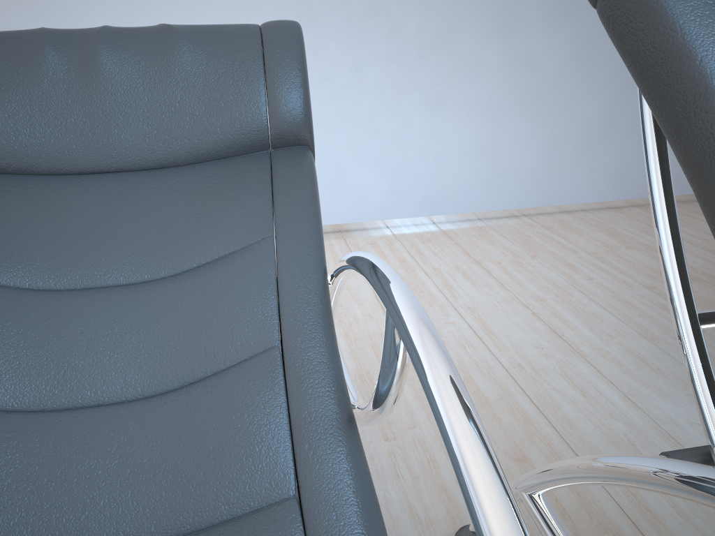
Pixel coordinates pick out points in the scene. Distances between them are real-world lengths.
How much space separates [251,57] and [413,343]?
2.60ft

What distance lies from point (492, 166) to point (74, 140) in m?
2.45

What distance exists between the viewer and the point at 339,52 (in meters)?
2.88

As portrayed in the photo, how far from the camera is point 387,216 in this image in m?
3.19

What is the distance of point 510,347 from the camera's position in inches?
75.5

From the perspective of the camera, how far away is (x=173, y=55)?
1.13 metres

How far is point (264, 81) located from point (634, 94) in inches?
106

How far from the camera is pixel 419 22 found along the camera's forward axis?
2898 millimetres

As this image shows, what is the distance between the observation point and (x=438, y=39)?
2940 mm

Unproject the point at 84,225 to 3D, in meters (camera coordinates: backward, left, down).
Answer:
(-1.01, 0.44, -0.07)

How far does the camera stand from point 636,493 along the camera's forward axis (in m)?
1.29

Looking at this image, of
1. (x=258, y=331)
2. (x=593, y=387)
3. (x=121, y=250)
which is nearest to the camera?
(x=258, y=331)

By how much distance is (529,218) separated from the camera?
3.28 meters

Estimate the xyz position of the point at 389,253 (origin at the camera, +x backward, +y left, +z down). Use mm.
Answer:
(-2810, -144, -65)

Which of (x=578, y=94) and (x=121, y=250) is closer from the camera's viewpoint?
(x=121, y=250)

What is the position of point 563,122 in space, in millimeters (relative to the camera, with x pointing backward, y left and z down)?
(-3190, -1063, -750)

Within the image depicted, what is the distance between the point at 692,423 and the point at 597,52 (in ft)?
7.18

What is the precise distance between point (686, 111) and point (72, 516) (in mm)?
782

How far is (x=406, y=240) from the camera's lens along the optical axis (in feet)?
9.80

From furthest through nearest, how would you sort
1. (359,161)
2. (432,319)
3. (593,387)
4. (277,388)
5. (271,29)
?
(359,161)
(432,319)
(593,387)
(271,29)
(277,388)

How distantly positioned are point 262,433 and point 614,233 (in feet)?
8.56

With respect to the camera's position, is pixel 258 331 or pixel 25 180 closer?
pixel 258 331
